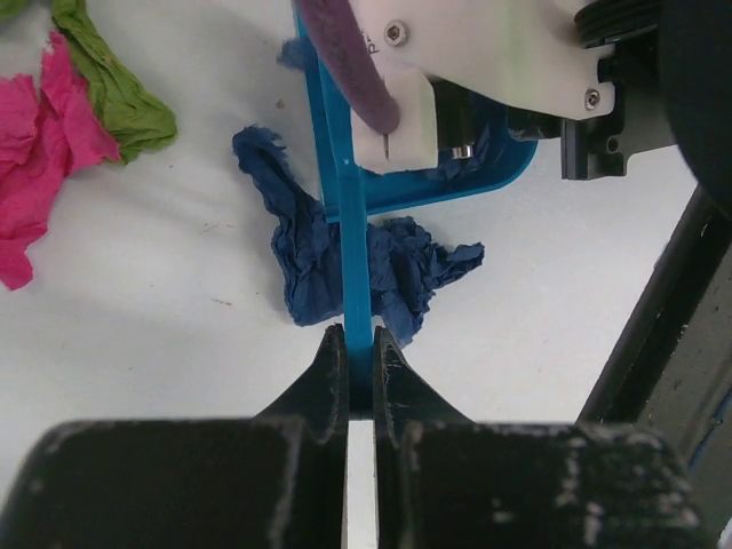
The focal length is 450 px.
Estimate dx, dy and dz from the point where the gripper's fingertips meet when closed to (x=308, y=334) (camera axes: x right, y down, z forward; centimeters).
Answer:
(-3.2, 1.3, 9.8)

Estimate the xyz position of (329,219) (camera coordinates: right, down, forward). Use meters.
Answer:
(-0.020, -0.030, 0.224)

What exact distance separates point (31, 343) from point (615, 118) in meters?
0.268

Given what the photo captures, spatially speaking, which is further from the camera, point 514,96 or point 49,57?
point 49,57

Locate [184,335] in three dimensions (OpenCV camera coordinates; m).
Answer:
(-0.097, 0.030, 0.234)

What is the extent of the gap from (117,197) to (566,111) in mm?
200

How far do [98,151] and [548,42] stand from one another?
0.600 feet

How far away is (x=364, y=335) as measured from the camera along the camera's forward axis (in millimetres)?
125

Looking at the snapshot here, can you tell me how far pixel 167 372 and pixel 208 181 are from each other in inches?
4.04

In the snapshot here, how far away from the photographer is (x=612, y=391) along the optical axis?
0.302m

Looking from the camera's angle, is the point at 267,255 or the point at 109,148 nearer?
the point at 109,148

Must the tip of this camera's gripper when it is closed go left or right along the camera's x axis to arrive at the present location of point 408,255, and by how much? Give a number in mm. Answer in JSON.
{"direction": "right", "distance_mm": 22}

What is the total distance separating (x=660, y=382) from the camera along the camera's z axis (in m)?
0.300

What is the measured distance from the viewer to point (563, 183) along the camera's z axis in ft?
0.852

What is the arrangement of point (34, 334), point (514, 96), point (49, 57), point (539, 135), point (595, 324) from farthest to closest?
point (595, 324), point (34, 334), point (49, 57), point (539, 135), point (514, 96)

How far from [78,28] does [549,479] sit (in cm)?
24.2

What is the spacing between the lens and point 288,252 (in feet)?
0.749

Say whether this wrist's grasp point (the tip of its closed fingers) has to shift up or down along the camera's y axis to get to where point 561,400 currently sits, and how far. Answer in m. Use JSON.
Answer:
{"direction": "down", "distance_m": 0.062}

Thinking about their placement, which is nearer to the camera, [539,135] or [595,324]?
[539,135]

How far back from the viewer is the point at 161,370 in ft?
0.770

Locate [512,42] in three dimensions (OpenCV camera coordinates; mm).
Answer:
(33, -54, 101)

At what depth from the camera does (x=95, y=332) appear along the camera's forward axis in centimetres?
22.5

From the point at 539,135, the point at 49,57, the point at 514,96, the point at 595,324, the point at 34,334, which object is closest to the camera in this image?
the point at 514,96

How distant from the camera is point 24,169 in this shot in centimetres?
20.1

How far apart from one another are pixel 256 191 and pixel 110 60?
0.083 m

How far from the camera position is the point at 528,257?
0.265m

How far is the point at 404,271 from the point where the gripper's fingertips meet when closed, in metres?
0.089
